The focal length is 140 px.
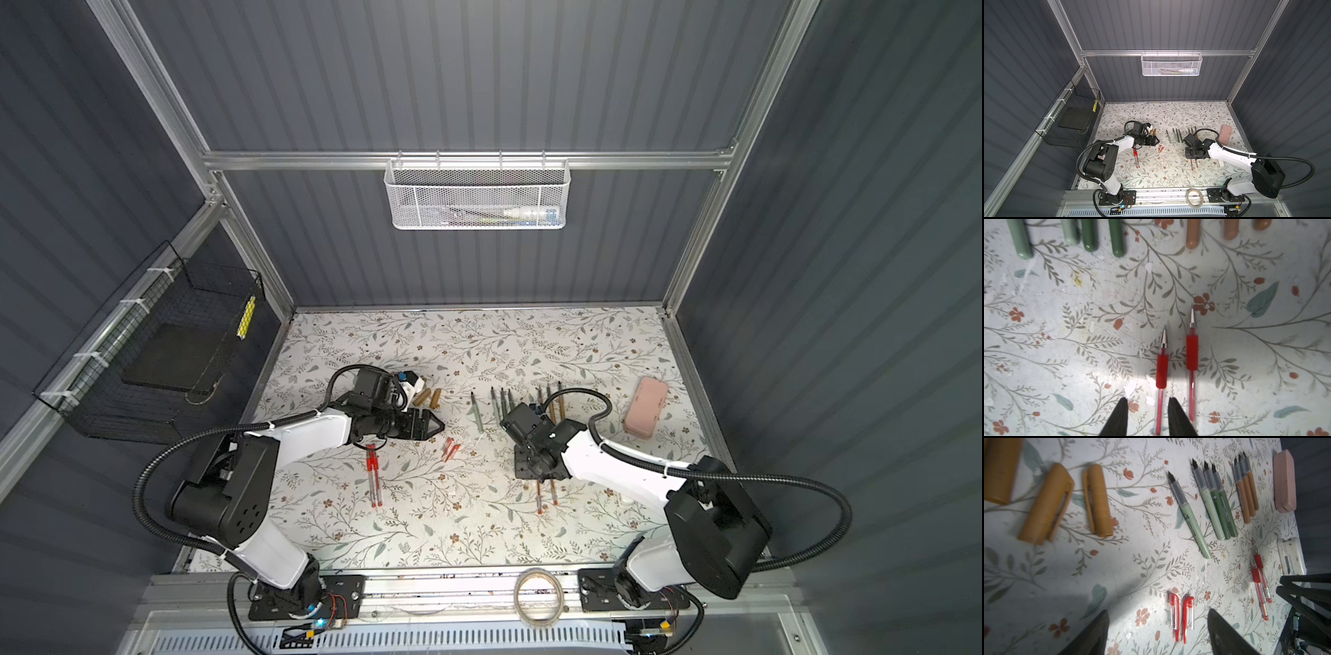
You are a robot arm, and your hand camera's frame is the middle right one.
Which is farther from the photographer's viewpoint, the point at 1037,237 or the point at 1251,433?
the point at 1251,433

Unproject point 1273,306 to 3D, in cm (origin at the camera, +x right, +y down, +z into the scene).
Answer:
(10.2, -1.7, 12.8)

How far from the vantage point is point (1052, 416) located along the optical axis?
142 millimetres

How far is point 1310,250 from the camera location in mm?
121

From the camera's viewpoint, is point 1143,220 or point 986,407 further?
point 986,407

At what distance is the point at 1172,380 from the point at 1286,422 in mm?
117

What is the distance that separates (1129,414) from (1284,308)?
0.173 meters

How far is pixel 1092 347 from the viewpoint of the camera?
0.435ft

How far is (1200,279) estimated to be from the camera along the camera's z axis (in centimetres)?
12.5

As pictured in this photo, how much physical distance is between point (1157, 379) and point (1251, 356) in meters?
0.089

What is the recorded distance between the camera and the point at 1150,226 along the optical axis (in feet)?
0.390

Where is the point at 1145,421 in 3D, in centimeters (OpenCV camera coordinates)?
(-1.3, 9.2, 14.3)

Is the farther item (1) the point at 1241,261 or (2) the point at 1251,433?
(2) the point at 1251,433

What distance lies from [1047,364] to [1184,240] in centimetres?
17.3

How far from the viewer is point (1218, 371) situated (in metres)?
0.135

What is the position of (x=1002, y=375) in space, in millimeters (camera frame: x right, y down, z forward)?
(-165, 47, 136)

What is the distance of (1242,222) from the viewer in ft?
0.389

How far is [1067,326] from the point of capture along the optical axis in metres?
0.130

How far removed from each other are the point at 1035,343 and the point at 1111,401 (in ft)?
0.308

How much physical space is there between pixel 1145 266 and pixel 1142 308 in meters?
0.035

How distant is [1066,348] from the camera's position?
13.3 cm
